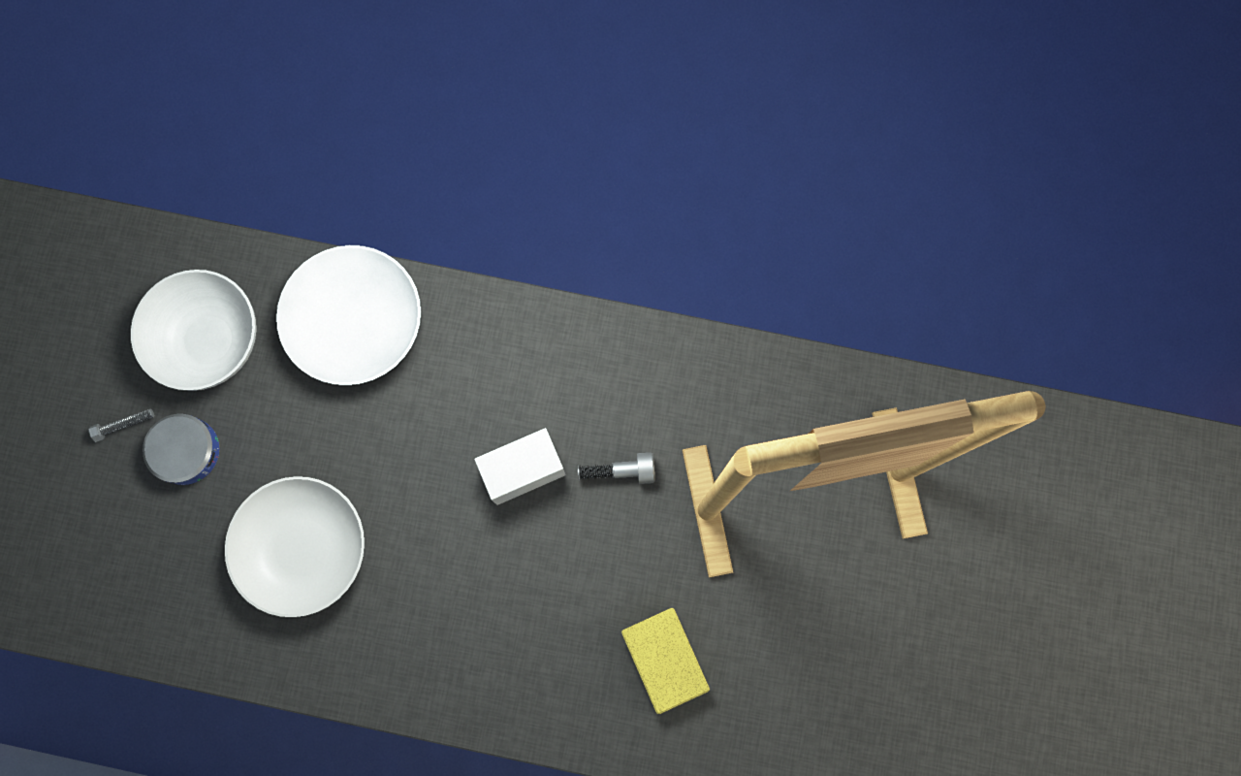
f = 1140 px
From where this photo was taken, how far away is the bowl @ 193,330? Around 146 centimeters.
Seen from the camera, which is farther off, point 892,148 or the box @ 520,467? Point 892,148.
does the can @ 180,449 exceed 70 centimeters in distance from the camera Yes.
